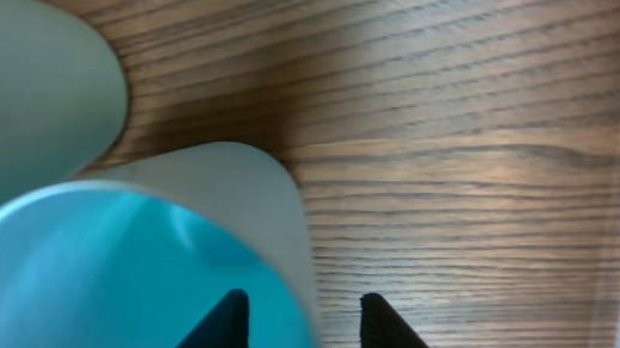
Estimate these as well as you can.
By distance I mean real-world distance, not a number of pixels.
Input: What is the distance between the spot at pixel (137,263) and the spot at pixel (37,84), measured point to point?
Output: It comes to 6.4 centimeters.
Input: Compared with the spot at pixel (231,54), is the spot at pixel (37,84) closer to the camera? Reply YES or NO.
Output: YES.
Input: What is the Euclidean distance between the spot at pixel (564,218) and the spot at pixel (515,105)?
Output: 5.0 centimeters or so.
